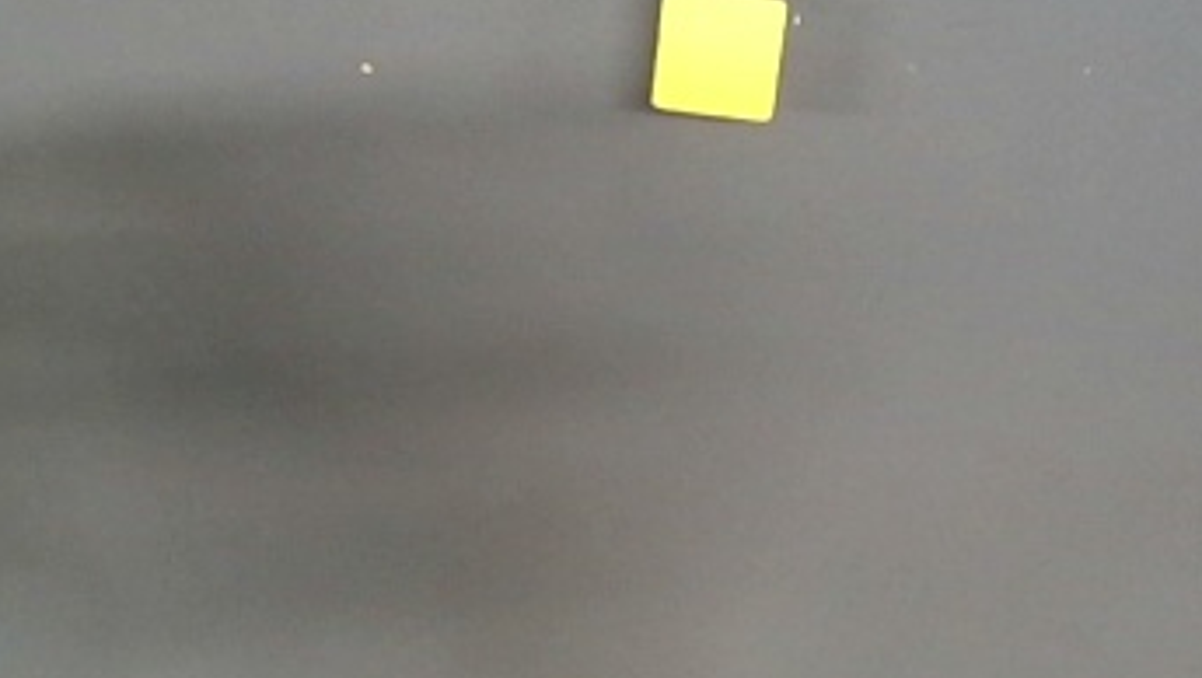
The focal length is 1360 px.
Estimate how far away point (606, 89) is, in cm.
59.2
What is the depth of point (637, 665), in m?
0.68
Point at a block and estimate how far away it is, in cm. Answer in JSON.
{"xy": [718, 57], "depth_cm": 54.2}
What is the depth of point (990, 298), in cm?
61.1
